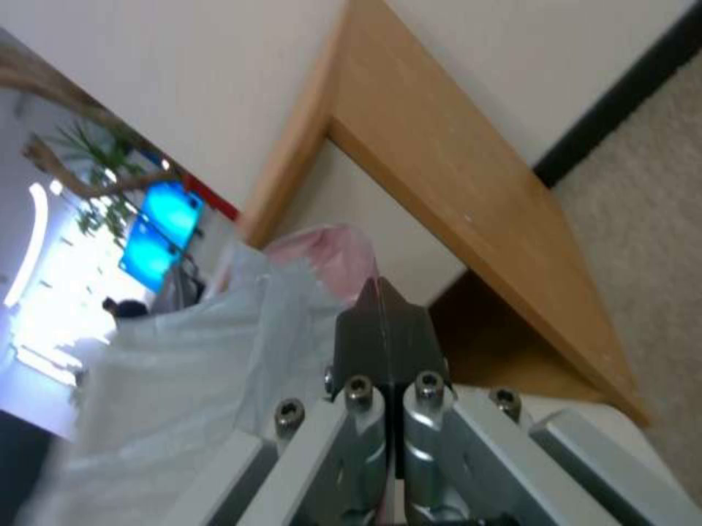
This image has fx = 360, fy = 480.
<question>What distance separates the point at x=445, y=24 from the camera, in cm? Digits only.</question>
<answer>55.2</answer>
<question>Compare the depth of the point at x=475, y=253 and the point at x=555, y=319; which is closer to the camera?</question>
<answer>point at x=475, y=253</answer>
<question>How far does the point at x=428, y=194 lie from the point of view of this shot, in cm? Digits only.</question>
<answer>29.8</answer>
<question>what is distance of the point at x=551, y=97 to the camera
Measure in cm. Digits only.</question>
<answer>60.3</answer>
